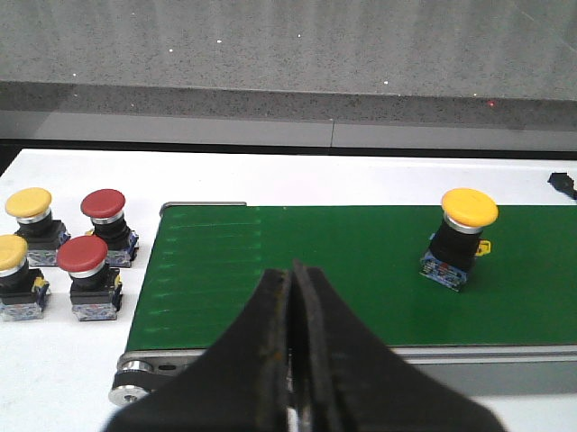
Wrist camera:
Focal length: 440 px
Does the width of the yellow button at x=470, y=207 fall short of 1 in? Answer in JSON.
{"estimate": false}

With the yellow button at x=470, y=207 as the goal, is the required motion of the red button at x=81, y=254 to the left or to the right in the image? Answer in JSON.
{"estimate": "right"}

